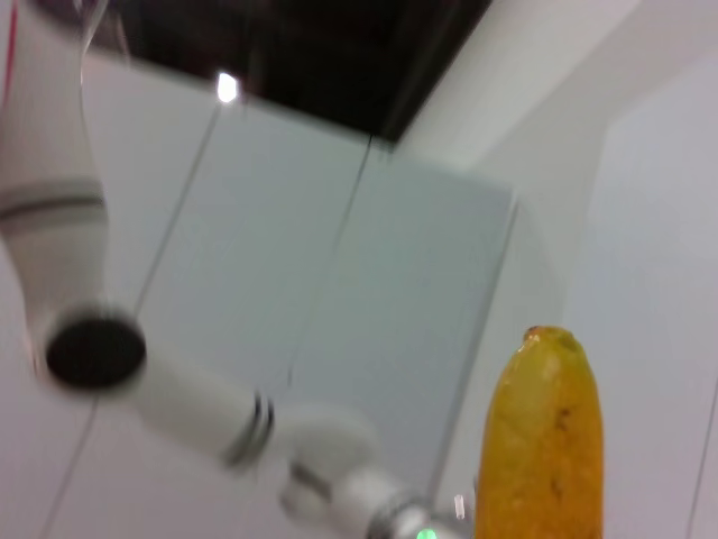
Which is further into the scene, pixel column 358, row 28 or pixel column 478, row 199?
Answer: pixel column 358, row 28
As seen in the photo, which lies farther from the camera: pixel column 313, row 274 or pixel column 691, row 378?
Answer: pixel column 313, row 274
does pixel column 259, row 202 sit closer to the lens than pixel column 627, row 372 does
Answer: nope
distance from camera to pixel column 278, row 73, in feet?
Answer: 15.7 ft
